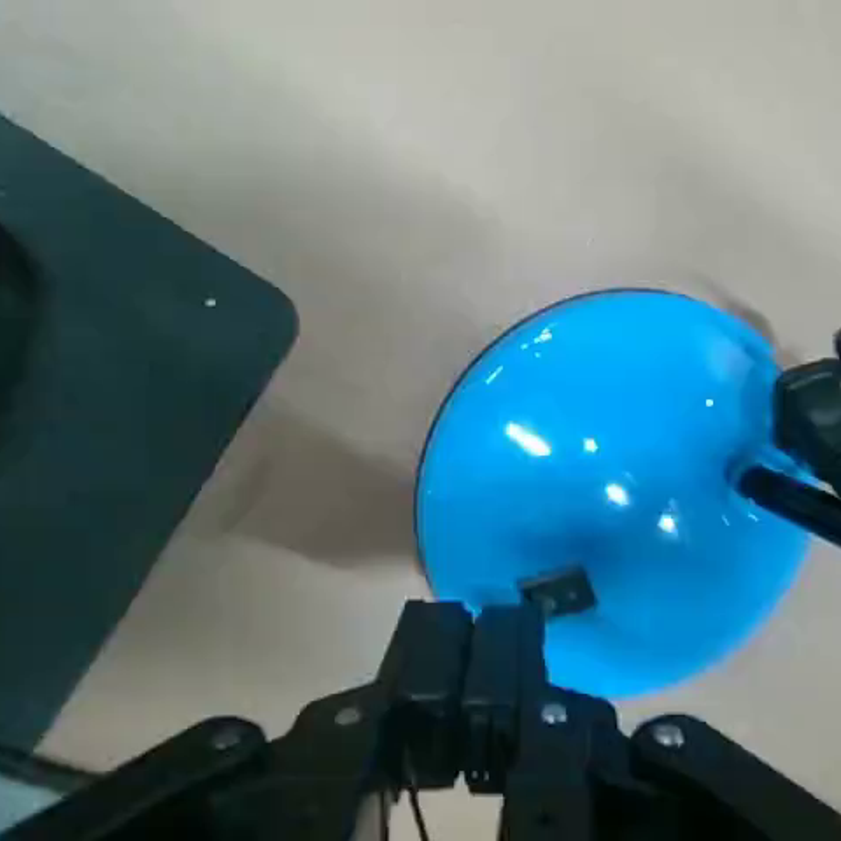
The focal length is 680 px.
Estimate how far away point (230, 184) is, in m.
0.183
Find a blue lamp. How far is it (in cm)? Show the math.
Pixel: (589, 445)
Edge pixels: (570, 300), (639, 692)
Span in the image = √((639 - 570)² + (692 - 300)²) = 398 px
Real span ≈ 13.4 cm
Distance = focal length × real span / span in the image = 680 × 13.4 / 398 = 22.9 cm
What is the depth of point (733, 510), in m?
0.228
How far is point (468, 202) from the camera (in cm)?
19.8
